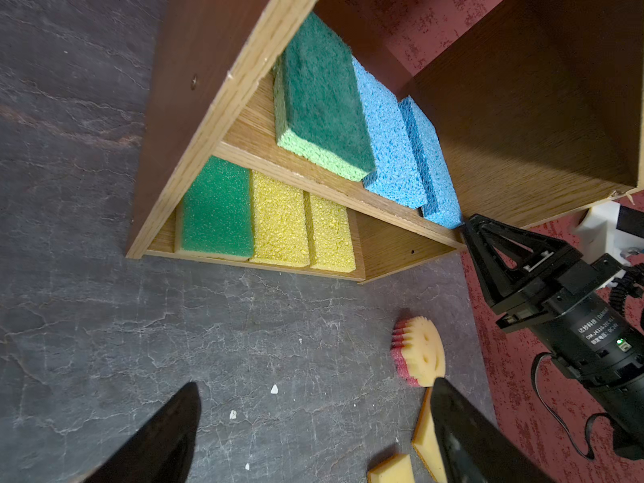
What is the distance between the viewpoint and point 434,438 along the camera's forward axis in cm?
41.7

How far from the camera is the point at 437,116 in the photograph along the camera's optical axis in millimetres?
370

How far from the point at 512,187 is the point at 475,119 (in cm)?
9.2

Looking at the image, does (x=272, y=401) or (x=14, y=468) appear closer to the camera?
(x=14, y=468)

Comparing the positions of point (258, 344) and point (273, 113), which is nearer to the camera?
point (273, 113)

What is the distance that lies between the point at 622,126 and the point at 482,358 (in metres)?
0.598

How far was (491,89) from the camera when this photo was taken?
0.325 m

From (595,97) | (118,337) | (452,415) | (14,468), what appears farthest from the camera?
(595,97)

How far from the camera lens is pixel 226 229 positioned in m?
0.266

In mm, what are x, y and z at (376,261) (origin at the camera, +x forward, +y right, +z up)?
(422, 84, -29)

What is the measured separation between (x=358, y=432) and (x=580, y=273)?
28.7 centimetres

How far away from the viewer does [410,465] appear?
368 mm

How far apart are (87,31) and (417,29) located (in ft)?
1.497

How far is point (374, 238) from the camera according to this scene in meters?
0.427

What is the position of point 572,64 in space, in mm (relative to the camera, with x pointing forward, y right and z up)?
(264, 239, 158)

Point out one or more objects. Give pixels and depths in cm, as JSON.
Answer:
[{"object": "round smiley sponge", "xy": [422, 351], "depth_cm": 43.9}, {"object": "green sponge", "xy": [217, 210], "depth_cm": 26.5}]

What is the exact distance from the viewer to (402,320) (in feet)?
1.554

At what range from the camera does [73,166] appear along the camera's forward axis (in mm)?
229
